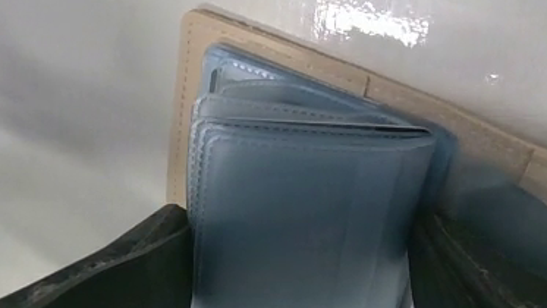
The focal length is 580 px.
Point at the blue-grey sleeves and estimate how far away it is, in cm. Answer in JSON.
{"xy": [302, 285], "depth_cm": 13.8}
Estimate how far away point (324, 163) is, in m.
0.125
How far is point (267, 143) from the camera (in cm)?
12.2
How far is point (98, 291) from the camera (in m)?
0.086
